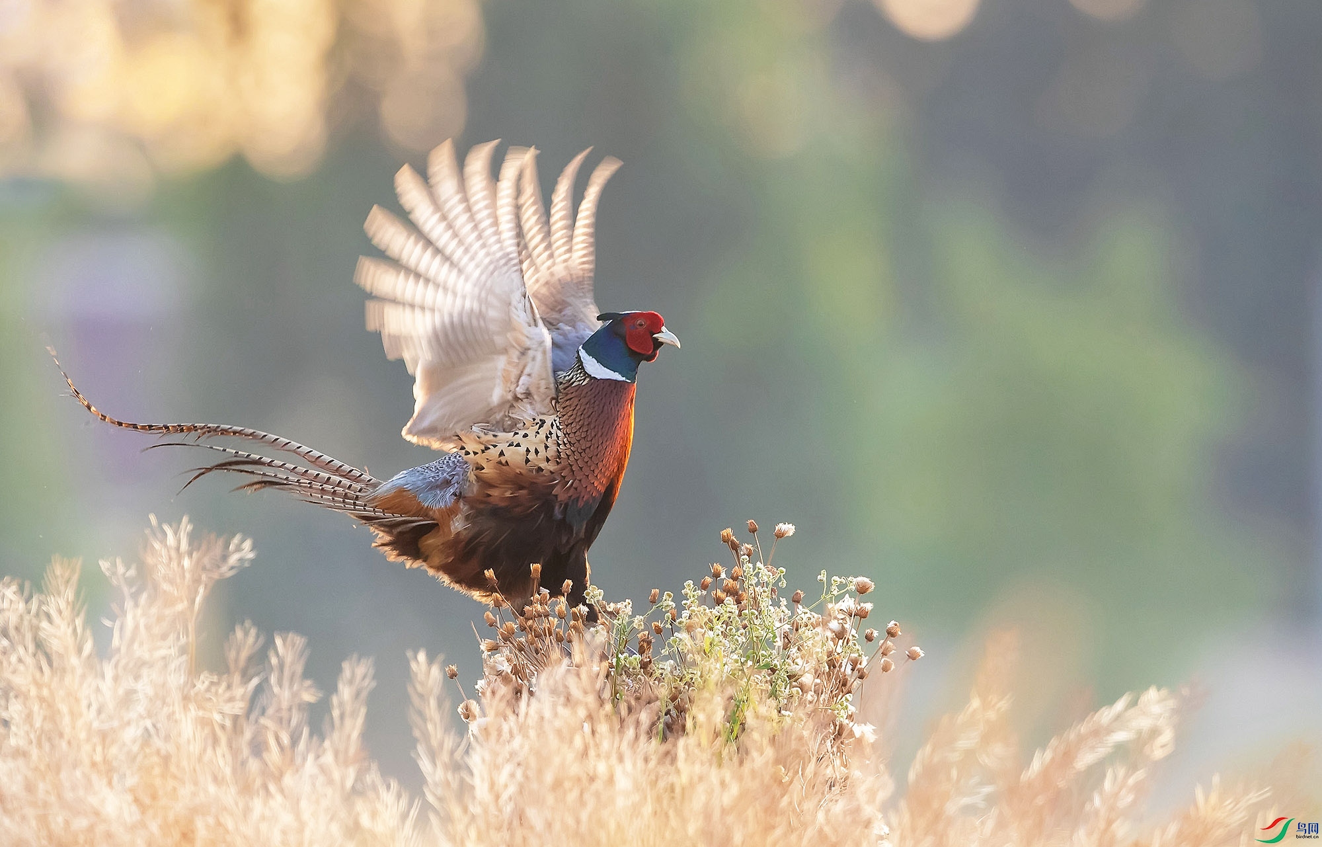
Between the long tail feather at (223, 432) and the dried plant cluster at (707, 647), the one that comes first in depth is the dried plant cluster.
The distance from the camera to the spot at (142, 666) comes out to 1.34 m.
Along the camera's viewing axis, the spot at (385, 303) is 1.88 m out.
